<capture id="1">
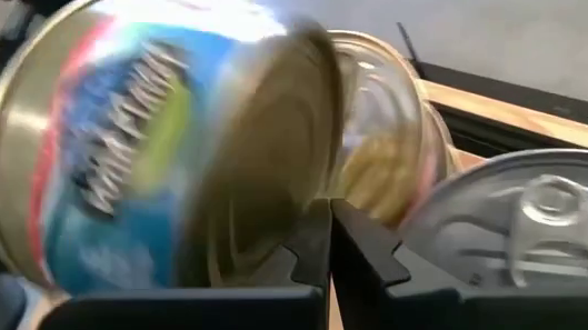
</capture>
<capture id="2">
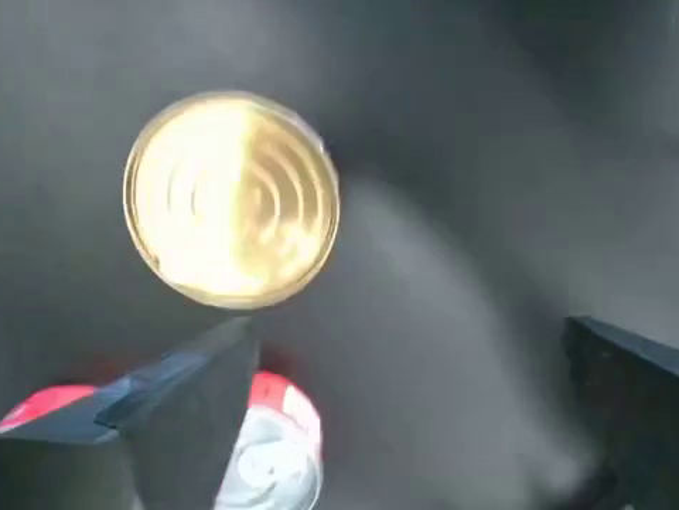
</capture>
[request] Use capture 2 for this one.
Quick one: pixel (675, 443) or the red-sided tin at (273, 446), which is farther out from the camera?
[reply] The red-sided tin at (273, 446).
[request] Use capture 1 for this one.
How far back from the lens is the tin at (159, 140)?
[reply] 2.9 inches.
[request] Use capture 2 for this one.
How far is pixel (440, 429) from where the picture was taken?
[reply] 10.5 inches.
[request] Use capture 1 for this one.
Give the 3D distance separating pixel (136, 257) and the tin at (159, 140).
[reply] 1.0 inches.
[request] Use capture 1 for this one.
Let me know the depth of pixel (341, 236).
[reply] 3.3 inches.
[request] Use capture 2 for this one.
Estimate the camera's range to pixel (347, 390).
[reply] 10.2 inches.
